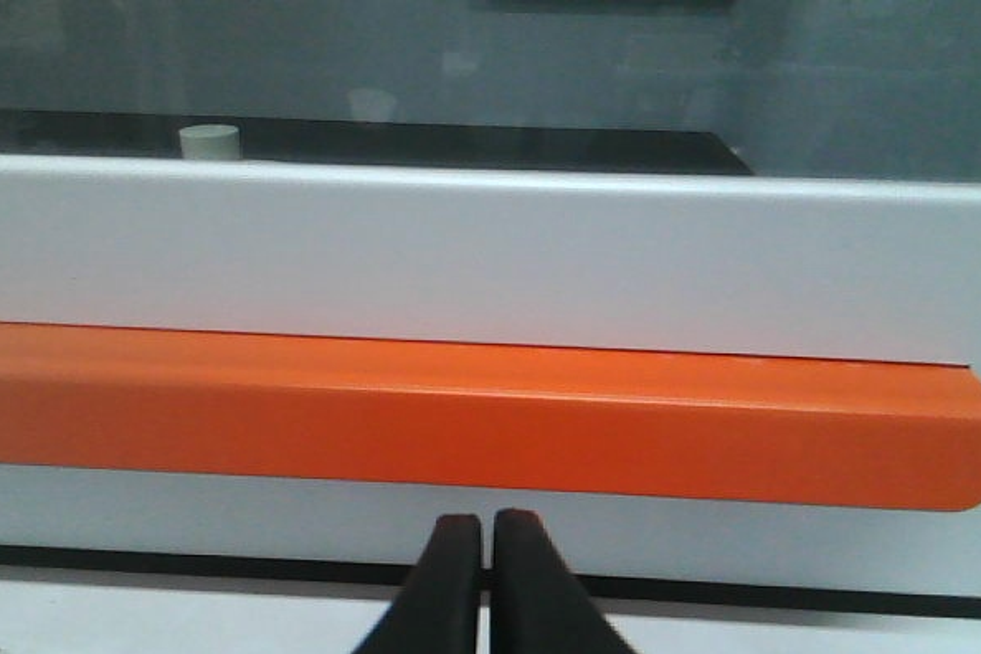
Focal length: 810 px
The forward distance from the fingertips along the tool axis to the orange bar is 59 millimeters.
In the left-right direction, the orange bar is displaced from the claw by 91 millimeters right.
